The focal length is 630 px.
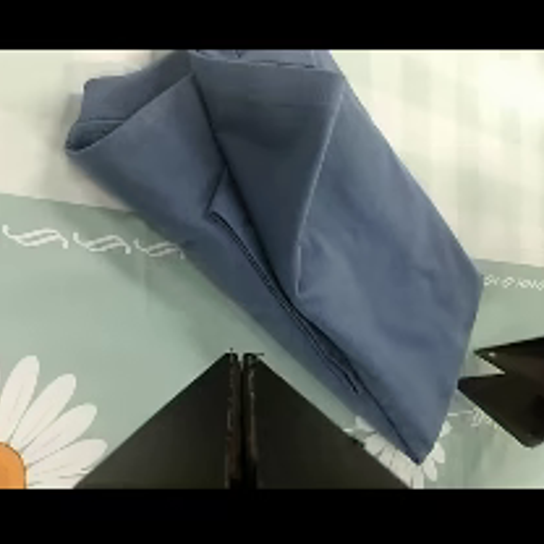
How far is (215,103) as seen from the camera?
33.7 centimetres

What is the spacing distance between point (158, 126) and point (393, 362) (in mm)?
233

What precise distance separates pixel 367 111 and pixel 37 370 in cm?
30.7

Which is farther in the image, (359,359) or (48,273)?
(359,359)

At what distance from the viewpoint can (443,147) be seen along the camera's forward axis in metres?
0.54

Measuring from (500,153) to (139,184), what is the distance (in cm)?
41.3

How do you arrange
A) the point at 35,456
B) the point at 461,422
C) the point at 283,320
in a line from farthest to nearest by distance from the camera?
the point at 461,422, the point at 283,320, the point at 35,456

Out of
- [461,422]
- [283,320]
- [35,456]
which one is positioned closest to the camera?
[35,456]

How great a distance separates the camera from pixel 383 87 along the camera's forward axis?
490 millimetres

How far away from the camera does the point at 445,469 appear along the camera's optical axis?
20.28 inches

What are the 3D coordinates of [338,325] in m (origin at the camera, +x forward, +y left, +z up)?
(0.408, -0.043, -0.035)

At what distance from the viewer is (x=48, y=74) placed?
306mm

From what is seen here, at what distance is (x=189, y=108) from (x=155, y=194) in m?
0.05

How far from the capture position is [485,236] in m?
0.58

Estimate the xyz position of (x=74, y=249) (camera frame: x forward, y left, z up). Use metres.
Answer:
(0.310, 0.098, 0.011)

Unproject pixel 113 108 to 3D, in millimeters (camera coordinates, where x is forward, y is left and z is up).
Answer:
(322, 81, 84)

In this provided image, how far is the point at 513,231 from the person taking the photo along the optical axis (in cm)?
61.8

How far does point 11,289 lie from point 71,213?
48 millimetres

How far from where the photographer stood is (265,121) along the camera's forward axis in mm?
330

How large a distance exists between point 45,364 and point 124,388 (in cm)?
4.4

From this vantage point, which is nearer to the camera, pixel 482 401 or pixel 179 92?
pixel 179 92

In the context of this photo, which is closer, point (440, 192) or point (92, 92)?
point (92, 92)

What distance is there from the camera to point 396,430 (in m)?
0.46
